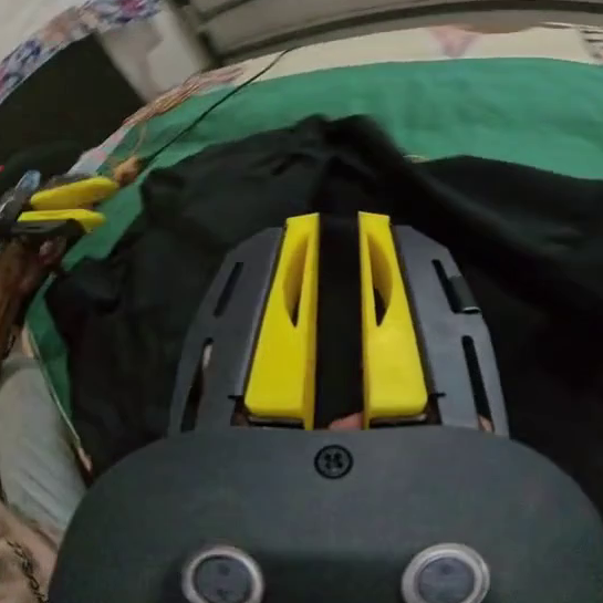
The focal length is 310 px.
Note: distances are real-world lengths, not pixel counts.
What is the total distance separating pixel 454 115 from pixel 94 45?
1.625 meters

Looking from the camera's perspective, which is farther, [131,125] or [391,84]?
[131,125]

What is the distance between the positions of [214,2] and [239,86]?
3.554 ft

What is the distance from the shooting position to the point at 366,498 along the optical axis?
48 mm

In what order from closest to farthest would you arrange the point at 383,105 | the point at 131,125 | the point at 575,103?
the point at 575,103 < the point at 383,105 < the point at 131,125

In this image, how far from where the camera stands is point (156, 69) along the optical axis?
4.390ft

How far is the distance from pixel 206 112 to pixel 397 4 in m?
0.976

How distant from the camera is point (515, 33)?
16.44 inches

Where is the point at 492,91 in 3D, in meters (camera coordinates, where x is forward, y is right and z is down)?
(0.365, 0.313, -0.332)

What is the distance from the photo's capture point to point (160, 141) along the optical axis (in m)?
0.844

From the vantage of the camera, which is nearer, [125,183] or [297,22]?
[125,183]

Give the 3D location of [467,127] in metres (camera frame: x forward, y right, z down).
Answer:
(0.369, 0.247, -0.250)

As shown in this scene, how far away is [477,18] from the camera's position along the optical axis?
761 mm

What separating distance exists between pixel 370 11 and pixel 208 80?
0.791 m

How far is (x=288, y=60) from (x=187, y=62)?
1213 mm

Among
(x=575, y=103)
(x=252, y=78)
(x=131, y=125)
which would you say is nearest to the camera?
(x=575, y=103)

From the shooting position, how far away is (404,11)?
0.880 meters

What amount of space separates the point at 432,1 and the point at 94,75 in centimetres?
157.6

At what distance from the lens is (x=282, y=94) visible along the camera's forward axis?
0.621 m

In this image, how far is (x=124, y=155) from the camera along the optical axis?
3.081 feet

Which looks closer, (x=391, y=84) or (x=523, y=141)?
(x=523, y=141)

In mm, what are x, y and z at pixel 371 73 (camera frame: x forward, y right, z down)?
(521, 138, -470)

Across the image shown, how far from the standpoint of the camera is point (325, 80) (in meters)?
0.577
